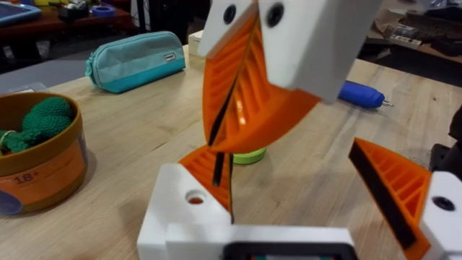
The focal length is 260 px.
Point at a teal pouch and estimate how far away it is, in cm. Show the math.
Location: (137, 61)
Opposite edges: (87, 75), (182, 48)
Apparent size = √((182 - 87)² + (75 - 48)²) = 99 px
True size ≈ 22.8 cm
Depth = focal length · true size / apparent size = 260 · 22.8 / 99 = 59.9 cm
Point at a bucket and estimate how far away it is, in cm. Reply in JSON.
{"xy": [50, 173], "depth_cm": 29.5}
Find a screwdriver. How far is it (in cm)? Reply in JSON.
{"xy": [361, 94], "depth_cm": 58.2}
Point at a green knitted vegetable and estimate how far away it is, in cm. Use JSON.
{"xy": [40, 119], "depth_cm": 31.2}
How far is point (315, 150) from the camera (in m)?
0.46
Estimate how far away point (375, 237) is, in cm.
32.8
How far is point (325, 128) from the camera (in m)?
0.52
